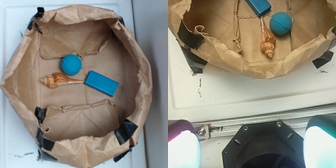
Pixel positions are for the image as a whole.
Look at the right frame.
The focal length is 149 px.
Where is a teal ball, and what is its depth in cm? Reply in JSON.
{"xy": [281, 23], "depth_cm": 25.5}
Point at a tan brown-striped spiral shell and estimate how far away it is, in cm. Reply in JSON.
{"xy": [267, 43], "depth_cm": 26.3}
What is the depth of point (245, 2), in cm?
29.6
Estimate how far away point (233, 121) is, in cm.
27.6
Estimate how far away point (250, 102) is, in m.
0.280
